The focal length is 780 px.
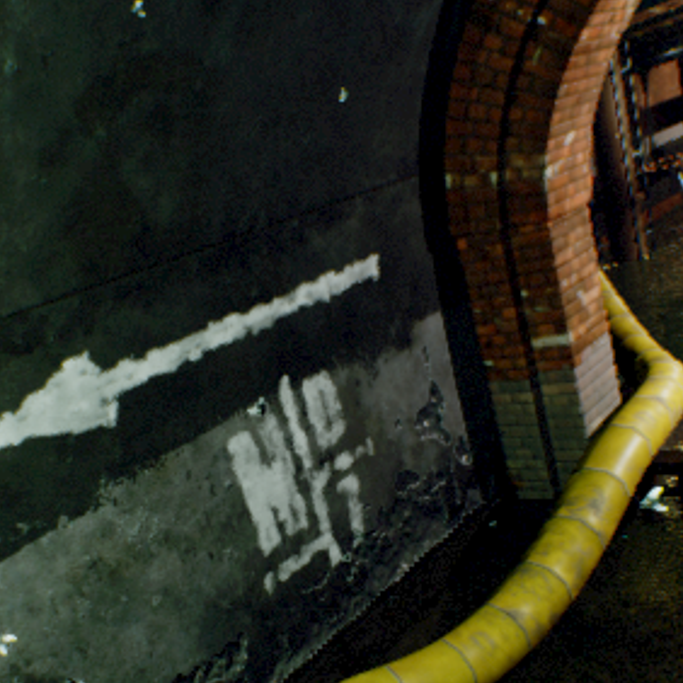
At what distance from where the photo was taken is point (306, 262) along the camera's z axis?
4.80 meters

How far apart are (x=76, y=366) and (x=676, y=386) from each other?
16.2 feet

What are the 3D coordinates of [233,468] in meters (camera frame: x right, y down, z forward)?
(-0.62, 0.73, 4.28)

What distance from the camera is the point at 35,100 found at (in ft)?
10.4

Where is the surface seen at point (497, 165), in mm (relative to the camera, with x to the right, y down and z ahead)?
(1035, -1125, 5666)

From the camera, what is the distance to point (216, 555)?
4133 mm

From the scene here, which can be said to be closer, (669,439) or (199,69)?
(199,69)

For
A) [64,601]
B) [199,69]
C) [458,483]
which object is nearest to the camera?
[64,601]

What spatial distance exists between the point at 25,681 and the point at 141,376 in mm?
1560

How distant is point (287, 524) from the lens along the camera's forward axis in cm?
455

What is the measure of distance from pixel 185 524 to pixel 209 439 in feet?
1.58

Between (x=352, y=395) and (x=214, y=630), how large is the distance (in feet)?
5.83

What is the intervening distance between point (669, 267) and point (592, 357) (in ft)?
85.4

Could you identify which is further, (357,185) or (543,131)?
(543,131)

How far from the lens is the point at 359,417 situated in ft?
16.8

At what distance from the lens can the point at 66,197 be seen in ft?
11.3

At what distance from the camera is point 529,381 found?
5987mm

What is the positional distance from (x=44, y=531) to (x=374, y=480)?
2.39 metres

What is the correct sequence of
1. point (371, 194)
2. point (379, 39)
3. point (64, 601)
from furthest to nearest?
point (371, 194) > point (379, 39) > point (64, 601)

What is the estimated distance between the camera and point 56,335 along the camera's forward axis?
11.5 feet

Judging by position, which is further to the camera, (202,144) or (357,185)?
(357,185)

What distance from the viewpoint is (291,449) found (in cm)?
463

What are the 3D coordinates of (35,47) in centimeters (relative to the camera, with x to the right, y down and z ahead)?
(-116, -106, 307)
